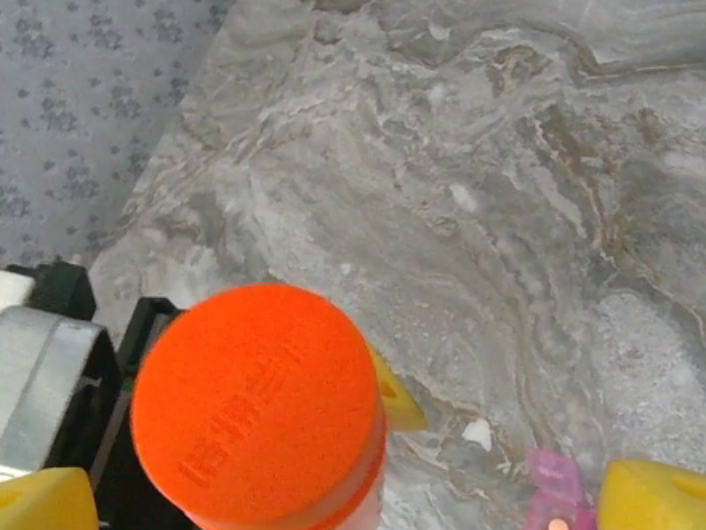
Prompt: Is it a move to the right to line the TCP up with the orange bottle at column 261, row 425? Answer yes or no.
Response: No

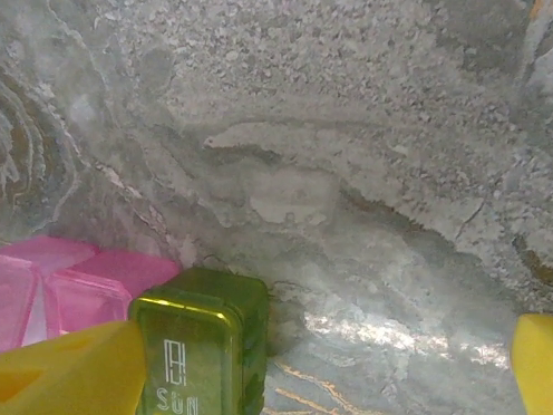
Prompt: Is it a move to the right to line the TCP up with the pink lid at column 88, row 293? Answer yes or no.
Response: No

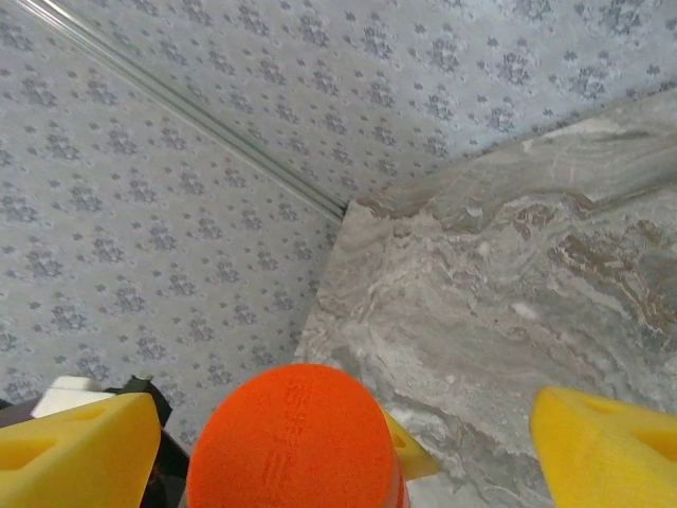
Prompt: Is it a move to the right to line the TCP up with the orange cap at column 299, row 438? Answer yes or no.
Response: No

